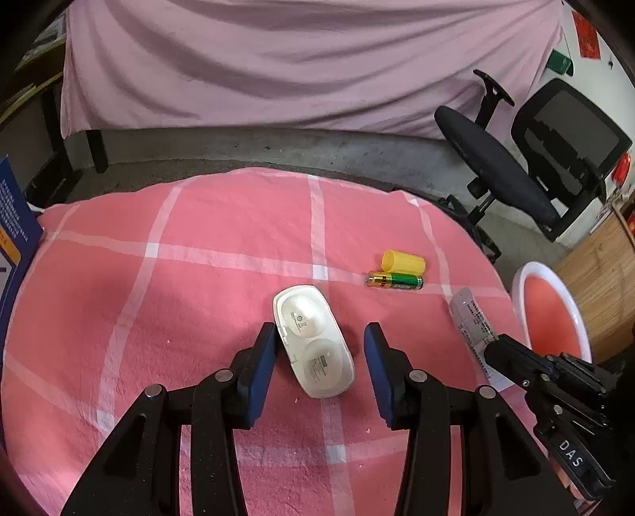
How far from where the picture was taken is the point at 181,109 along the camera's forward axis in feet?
1.938

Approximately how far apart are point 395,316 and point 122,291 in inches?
6.27

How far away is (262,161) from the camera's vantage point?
944mm

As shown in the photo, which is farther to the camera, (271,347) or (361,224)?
(361,224)

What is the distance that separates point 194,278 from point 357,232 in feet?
0.369

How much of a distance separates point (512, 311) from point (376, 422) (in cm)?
19.0

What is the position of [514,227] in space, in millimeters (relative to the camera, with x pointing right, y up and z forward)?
(1440, 299, 1342)

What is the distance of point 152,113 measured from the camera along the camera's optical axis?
560mm

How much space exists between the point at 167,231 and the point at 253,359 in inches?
3.90

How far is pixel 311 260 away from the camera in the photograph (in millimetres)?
148

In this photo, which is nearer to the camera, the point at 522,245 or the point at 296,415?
the point at 296,415

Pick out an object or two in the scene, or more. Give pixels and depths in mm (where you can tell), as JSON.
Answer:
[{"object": "green battery", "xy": [394, 281], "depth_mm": 151}, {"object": "white plastic blister case", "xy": [313, 345], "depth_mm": 112}, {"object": "yellow cap", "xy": [403, 261], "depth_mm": 157}, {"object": "office chair", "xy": [531, 157]}, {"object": "pink cloth", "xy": [298, 59], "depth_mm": 541}]

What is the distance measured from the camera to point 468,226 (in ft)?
2.509

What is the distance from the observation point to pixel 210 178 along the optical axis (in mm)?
173

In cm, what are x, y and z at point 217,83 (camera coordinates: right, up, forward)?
(-32.0, 58.3, 55.8)

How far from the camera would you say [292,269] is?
0.461 ft

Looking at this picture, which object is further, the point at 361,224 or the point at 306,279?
the point at 361,224

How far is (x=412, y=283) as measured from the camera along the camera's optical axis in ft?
0.510
